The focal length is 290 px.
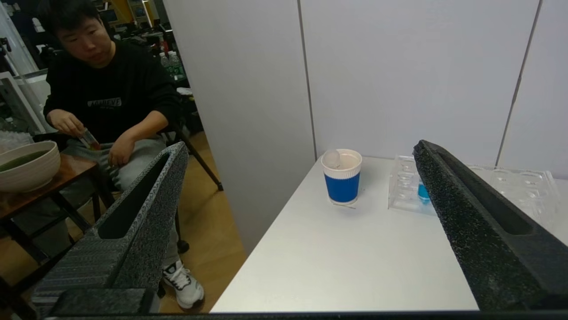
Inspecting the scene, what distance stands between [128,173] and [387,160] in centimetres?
101.9

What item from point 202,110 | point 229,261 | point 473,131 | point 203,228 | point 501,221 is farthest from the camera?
point 203,228

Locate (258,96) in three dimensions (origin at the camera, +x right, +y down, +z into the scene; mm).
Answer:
(-65, -174, 809)

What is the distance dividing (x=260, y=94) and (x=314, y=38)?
231 millimetres

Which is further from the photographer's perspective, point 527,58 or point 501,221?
point 527,58

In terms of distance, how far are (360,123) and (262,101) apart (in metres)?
0.28

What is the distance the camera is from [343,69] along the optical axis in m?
0.64

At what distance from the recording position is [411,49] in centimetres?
55.6

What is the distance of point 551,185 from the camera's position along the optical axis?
1.567 feet

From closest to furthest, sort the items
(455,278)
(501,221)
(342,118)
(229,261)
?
(501,221) < (455,278) < (342,118) < (229,261)

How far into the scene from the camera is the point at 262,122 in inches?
33.82

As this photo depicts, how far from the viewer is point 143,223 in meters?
0.08

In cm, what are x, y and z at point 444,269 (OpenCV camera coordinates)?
(24.7, 16.8, 42.8)

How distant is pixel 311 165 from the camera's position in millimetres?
856

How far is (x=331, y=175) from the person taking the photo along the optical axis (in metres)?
0.55

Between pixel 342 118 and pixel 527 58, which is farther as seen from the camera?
pixel 342 118

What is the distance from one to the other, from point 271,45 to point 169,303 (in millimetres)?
1261

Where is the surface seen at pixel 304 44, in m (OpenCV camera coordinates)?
(0.054, -0.260, 0.657)

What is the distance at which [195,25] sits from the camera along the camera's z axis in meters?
0.78

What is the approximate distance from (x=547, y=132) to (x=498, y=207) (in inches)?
24.58

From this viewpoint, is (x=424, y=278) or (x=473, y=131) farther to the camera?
(x=473, y=131)

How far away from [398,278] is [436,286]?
0.05m

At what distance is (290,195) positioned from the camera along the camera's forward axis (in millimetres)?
984
